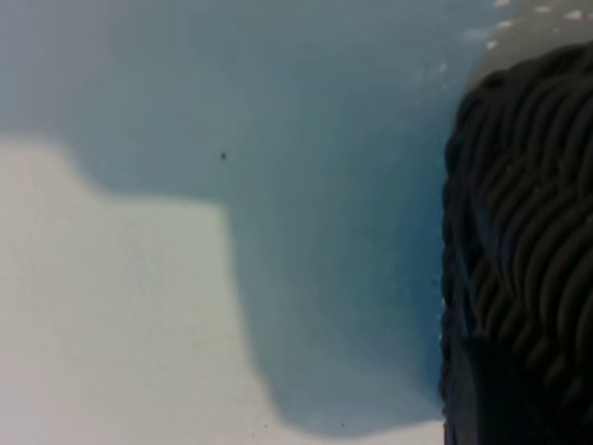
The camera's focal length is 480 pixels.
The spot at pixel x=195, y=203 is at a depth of 11.3 cm.
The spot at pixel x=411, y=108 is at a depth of 11.1 cm.
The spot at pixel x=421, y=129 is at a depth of 11.4 cm.
